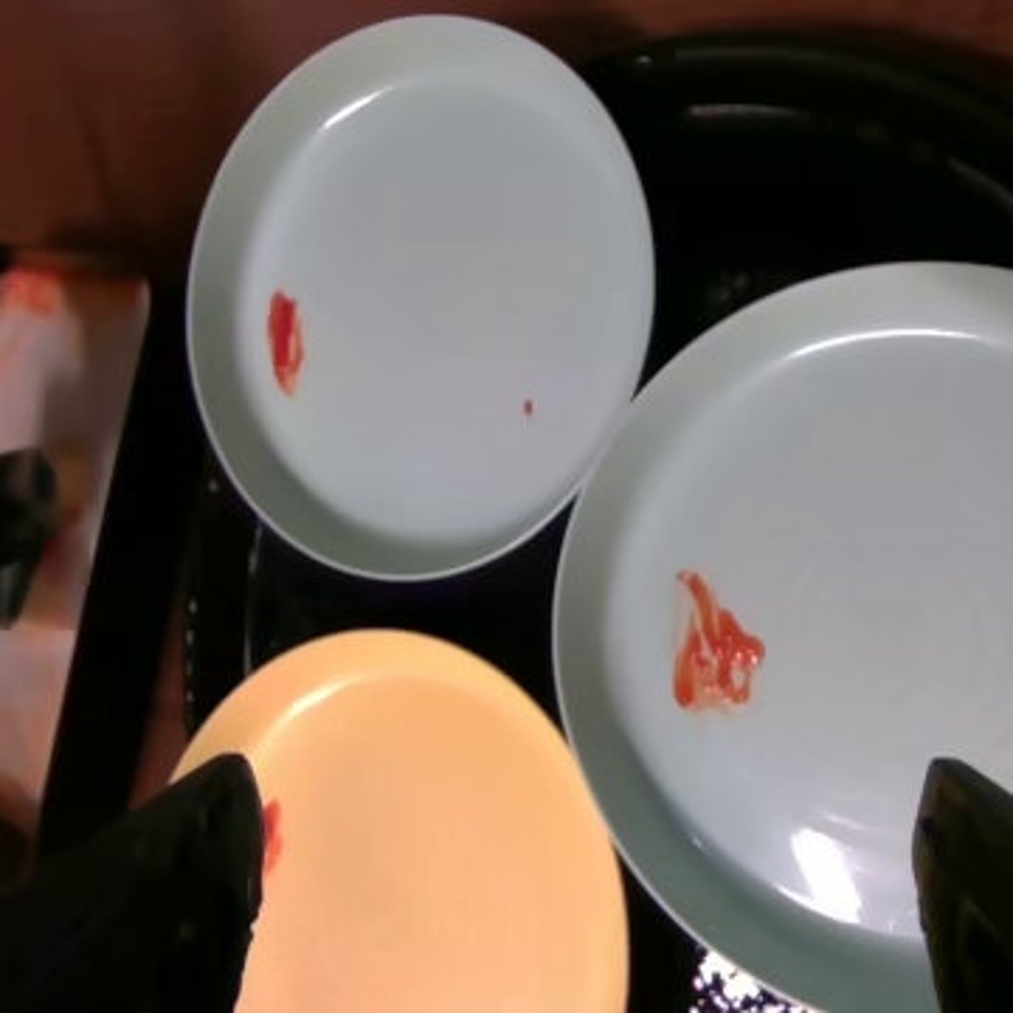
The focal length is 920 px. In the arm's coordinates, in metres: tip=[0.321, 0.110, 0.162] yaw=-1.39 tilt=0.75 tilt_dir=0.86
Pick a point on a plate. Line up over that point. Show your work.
Plate: pixel (975, 502)
Where the gripper would land: (903, 714)
Gap right in the image ~ 0.021 m
Gap up in the image ~ 0.053 m
Image right, in the arm's axes = (cos(yaw), sin(yaw)) = (cos(-1.39), sin(-1.39)) = (0.180, -0.984)
Image up, in the arm's axes = (-sin(yaw), cos(yaw)) = (0.984, 0.180)
Move = gap right * image right + gap up * image up = 0.021 * (0.180, -0.984) + 0.053 * (0.984, 0.180) = (0.056, -0.011) m
New position = tip + move = (0.321, 0.110) + (0.056, -0.011) = (0.377, 0.099) m
Length of the move = sqrt(0.056**2 + (-0.011)**2) = 0.057 m
Already lined up (within 0.02 m)? 0.057 >= 0.02, so no
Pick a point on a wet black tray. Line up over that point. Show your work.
Wet black tray: pixel (839, 156)
Where the gripper would land: (903, 714)
Gap right in the image ~ -0.010 m
Gap up in the image ~ 0.154 m
Image right, in the arm's axes = (cos(yaw), sin(yaw)) = (cos(-1.39), sin(-1.39)) = (0.180, -0.984)
Image up, in the arm's axes = (-sin(yaw), cos(yaw)) = (0.984, 0.180)
Move = gap right * image right + gap up * image up = -0.010 * (0.180, -0.984) + 0.154 * (0.984, 0.180) = (0.150, 0.038) m
New position = tip + move = (0.321, 0.110) + (0.150, 0.038) = (0.471, 0.148) m
Length of the move = sqrt(0.150**2 + 0.038**2) = 0.155 m
Already lined up (within 0.02 m)? 0.155 >= 0.02, so no
